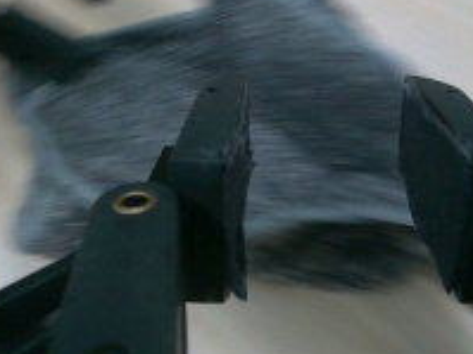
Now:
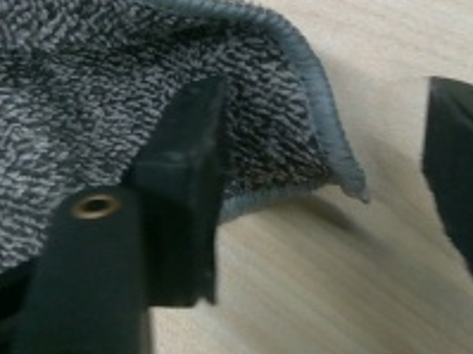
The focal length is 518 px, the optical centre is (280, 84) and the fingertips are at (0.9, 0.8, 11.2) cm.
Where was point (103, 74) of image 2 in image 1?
[422, 242]
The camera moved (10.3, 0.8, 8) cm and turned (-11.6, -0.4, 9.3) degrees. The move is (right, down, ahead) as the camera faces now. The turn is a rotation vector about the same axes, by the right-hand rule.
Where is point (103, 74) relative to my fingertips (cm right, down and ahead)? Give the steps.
Match in image 1: (422, 242)
Lens distortion: small
Without the rotation = (422, 242) rotated by (11.6, 0.4, -9.3) degrees = (435, 109)
Disparity in x = 435 − 103 = 332 px
Pixels from centre = 435 − 280 = 155 px
Depth = (focal length × move right − pixels from centre × move ahead) / disparity = (518 × 10.3 − 155 × 8) / 332 = (5335.4 − 1240) / 332 = 4095.4 / 332 = 12.3 cm
Right of the camera = (x − centre x) × depth / focal length = (103 − 280) × 12.3 / 518 = -4.2 cm
Down from the camera = (y − centre y) × depth / focal length = (74 − 84) × 12.3 / 518 = -0.2 cm
Offset = (right, down, depth) − fingertips = (-4.2, -0.2, 12.3) − (0.9, 0.8, 11.2) = (-5.1, -1.0, 1.1) cm
Between the fingers? no
